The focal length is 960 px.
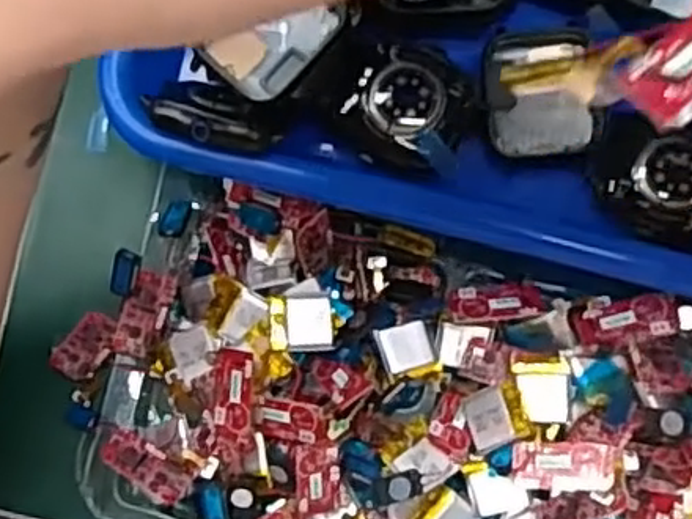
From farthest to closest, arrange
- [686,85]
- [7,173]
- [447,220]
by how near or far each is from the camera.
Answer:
1. [447,220]
2. [7,173]
3. [686,85]

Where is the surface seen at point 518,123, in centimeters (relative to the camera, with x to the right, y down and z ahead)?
(5.5, -4.3, 32.2)

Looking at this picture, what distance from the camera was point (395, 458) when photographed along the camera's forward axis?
11.94 inches

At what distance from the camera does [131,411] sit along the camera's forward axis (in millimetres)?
319

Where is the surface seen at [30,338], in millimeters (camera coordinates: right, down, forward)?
(-117, 29, 344)

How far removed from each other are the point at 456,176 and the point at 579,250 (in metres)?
0.05

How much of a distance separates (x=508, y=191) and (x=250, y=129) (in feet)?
0.29

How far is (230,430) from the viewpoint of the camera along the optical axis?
297 millimetres

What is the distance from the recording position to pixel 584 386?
0.993 ft

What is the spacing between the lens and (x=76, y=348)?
317mm

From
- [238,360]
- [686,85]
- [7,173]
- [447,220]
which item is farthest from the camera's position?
[447,220]

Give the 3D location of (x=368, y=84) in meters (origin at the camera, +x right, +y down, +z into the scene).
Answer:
(0.007, -0.055, 0.313)

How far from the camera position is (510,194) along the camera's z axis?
0.32 meters

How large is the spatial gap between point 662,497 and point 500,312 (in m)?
0.07

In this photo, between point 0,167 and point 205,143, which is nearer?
point 0,167

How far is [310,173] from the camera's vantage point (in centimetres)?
31.0

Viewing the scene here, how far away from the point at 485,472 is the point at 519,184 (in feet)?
0.31

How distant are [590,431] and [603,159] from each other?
88 millimetres

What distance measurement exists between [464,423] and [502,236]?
63mm

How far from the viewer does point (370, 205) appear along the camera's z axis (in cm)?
31.8

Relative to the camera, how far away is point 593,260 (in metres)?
0.32

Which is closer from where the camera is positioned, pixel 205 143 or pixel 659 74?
pixel 659 74

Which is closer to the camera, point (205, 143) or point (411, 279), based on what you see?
point (205, 143)
